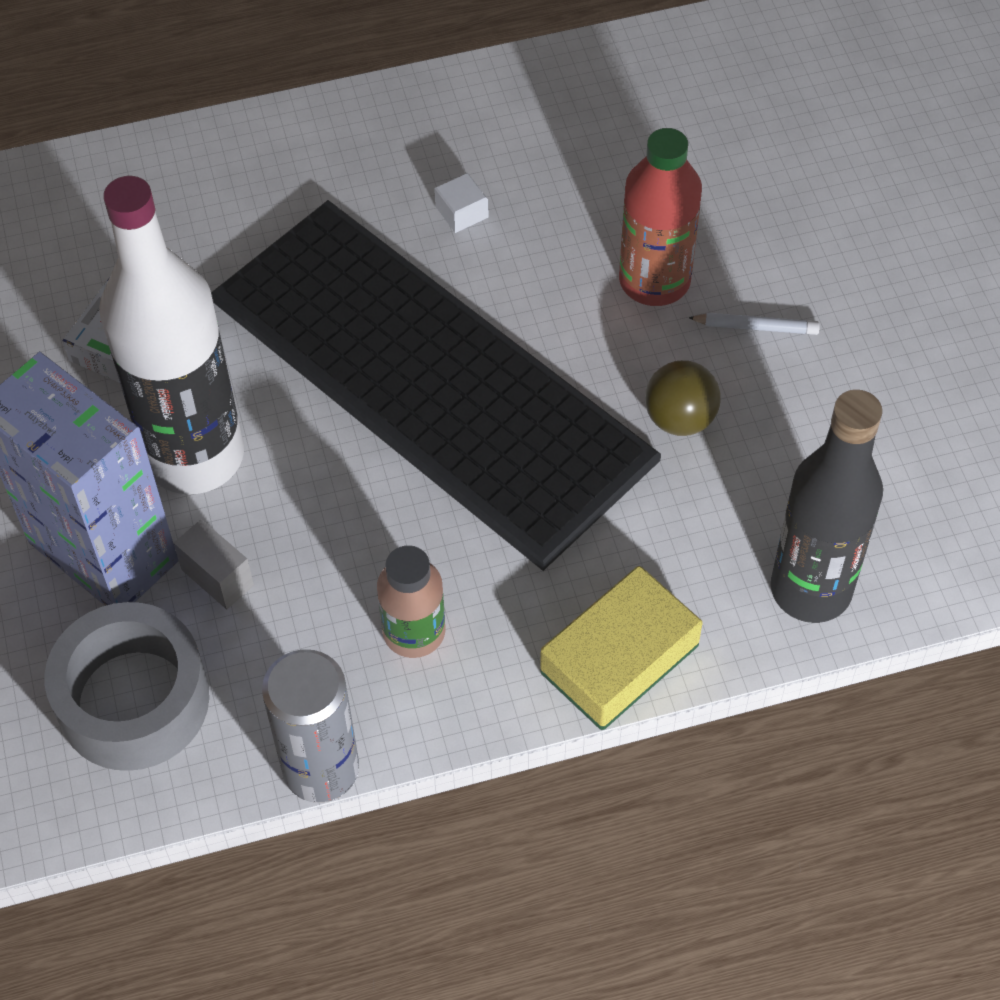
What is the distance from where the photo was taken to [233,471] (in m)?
1.500

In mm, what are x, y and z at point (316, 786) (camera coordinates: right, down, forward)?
(-123, 192, 1337)

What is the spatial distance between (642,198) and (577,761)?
0.996 m

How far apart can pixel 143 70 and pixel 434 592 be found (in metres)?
1.736

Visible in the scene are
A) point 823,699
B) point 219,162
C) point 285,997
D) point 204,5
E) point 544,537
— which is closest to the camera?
point 544,537

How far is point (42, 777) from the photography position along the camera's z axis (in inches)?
54.22

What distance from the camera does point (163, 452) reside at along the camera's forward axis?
1447 mm

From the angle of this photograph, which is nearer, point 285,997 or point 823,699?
point 285,997

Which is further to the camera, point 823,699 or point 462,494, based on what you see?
point 823,699

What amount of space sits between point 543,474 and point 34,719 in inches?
15.97

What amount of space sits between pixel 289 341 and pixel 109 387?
5.64 inches

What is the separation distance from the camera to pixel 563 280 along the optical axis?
159.5 centimetres

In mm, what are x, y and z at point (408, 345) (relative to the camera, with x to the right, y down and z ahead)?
(-71, -119, 1542)

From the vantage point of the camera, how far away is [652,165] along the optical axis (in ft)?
4.804

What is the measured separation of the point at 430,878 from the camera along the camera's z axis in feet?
7.401

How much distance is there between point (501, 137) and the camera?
1.672 metres

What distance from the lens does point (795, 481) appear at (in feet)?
4.362
